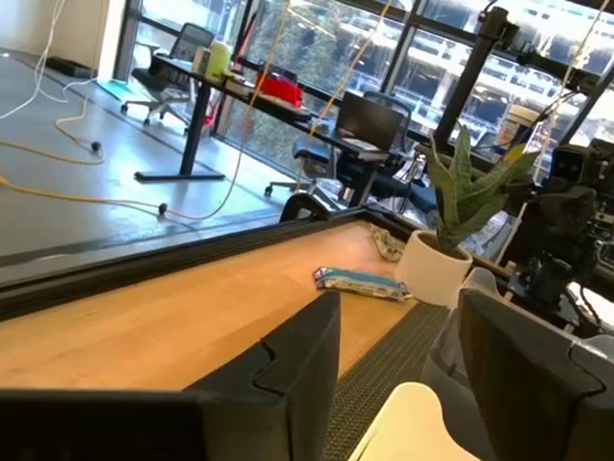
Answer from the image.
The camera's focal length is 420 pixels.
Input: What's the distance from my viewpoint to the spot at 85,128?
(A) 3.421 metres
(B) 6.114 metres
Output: A
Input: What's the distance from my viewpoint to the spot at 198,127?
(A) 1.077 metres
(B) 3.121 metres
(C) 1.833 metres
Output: B
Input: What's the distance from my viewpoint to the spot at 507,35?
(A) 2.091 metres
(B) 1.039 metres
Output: B
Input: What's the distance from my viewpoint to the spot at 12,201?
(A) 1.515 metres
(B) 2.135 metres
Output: B
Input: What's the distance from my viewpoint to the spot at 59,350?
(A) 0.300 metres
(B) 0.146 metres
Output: A
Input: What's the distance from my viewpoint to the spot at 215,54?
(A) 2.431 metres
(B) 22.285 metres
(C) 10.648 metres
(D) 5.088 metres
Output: A
